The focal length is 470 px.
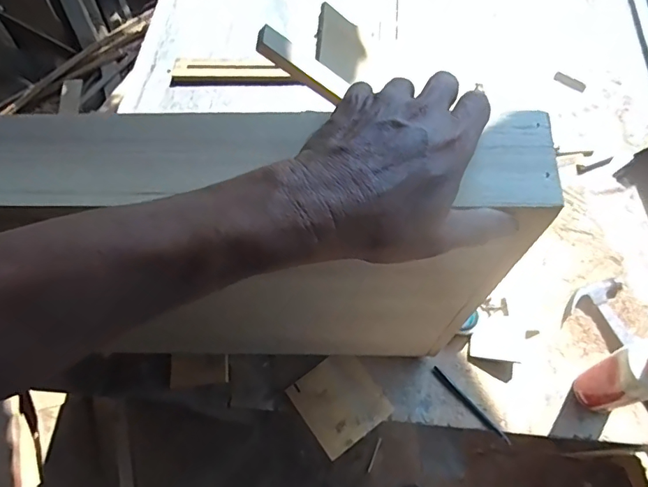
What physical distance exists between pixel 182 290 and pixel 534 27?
1243 millimetres

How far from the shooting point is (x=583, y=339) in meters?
0.744

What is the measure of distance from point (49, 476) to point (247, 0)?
4.075ft

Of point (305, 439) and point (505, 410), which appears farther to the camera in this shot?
point (305, 439)

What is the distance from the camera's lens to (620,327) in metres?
0.729

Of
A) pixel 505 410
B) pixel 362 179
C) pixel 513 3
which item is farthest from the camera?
pixel 513 3

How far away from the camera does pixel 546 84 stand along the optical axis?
1.090m

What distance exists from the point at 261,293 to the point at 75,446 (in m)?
0.778

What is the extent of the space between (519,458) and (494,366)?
1.870 feet

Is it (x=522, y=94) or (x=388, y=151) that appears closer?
(x=388, y=151)

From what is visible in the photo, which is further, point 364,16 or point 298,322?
point 364,16

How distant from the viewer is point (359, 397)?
0.707 m

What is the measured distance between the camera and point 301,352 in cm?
73.4

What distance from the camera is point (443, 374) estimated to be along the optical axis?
2.401 ft

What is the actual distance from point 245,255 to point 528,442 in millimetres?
1165

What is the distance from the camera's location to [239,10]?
1151 mm

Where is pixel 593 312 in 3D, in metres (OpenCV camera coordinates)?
(0.440, 0.113, 0.747)

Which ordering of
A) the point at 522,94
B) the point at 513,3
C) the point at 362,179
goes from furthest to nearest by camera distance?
the point at 513,3, the point at 522,94, the point at 362,179

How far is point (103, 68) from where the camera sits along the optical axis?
194.4 cm

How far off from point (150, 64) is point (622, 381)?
1107mm

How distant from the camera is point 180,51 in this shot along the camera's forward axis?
1095 mm

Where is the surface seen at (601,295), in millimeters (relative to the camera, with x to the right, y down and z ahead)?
(457, 86, 755)

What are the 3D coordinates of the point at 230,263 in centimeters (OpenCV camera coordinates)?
(-4.5, 1.0, 22.7)
